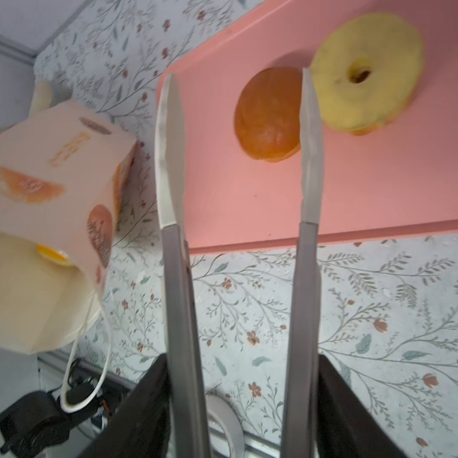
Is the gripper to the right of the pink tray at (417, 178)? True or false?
False
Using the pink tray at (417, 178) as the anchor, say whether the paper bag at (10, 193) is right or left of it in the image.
Left
